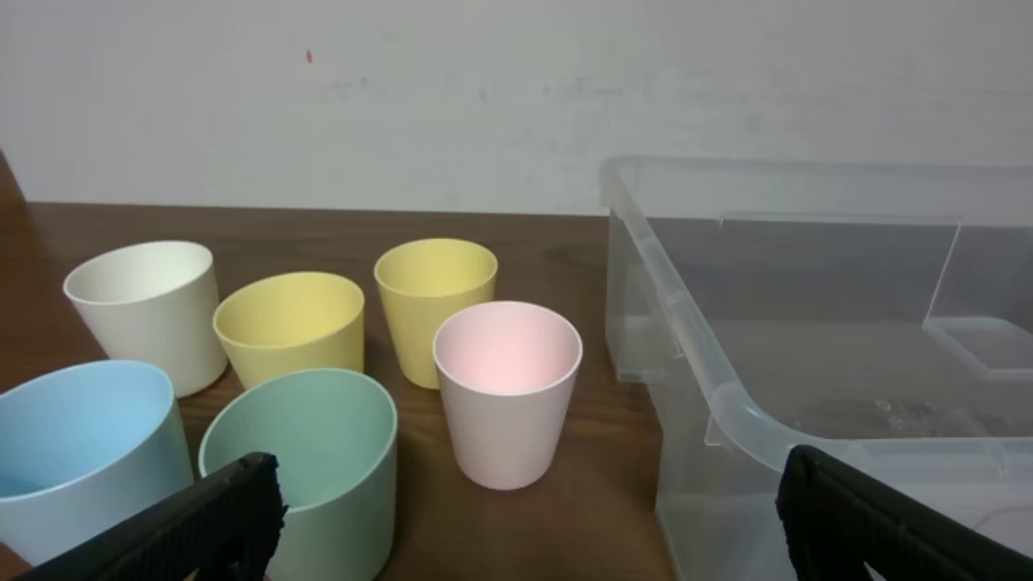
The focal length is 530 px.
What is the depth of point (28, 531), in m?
0.190
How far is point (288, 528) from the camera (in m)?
0.184
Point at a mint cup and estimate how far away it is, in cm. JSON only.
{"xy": [317, 418], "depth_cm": 25.3}
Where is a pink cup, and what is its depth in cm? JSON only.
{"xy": [507, 344], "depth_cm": 30.5}
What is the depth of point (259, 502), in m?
0.088
